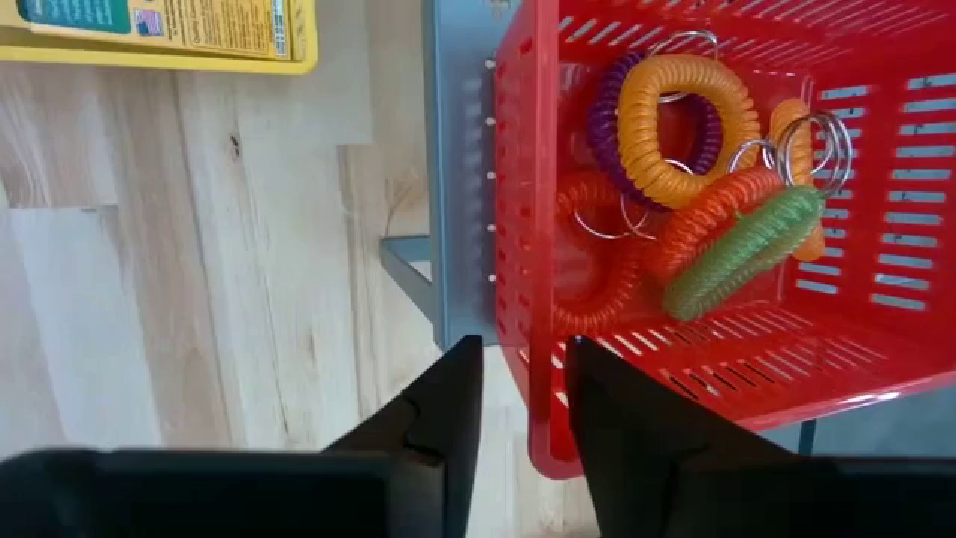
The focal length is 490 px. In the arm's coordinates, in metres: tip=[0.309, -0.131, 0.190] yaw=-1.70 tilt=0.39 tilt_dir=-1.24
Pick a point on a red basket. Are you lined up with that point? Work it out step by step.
Red basket: at (825, 313)
Going straight down, the gripper lands at: (458, 305)
Offset right in the picture ~ 0.163 m
Offset up in the picture ~ -0.016 m
Picture right, in the arm's axes = (cos(yaw), sin(yaw)) = (cos(-1.70), sin(-1.70)) = (-0.129, -0.992)
Picture up, in the arm's axes = (-sin(yaw), cos(yaw)) = (0.992, -0.129)
Move = offset right * picture right + offset up * picture up = 0.163 * (-0.129, -0.992) + (-0.016) * (0.992, -0.129) = (-0.037, -0.160) m
Goal = tip + move = (0.309, -0.131) + (-0.037, -0.160) = (0.272, -0.291) m
Length of the move = sqrt((-0.037)**2 + (-0.160)**2) = 0.164 m
Lined up (within 0.02 m)? 0.164 >= 0.02, so no
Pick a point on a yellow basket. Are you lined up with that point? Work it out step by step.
Yellow basket: at (81, 53)
Going straight down, the gripper lands at: (458, 305)
Offset right in the picture ~ -0.120 m
Offset up in the picture ~ 0.085 m
Picture right, in the arm's axes = (cos(yaw), sin(yaw)) = (cos(-1.70), sin(-1.70)) = (-0.129, -0.992)
Picture up, in the arm's axes = (-sin(yaw), cos(yaw)) = (0.992, -0.129)
Move = offset right * picture right + offset up * picture up = -0.120 * (-0.129, -0.992) + 0.085 * (0.992, -0.129) = (0.100, 0.108) m
Goal = tip + move = (0.309, -0.131) + (0.100, 0.108) = (0.409, -0.023) m
Length of the move = sqrt(0.100**2 + 0.108**2) = 0.147 m
Lined up (within 0.02 m)? 0.147 >= 0.02, so no
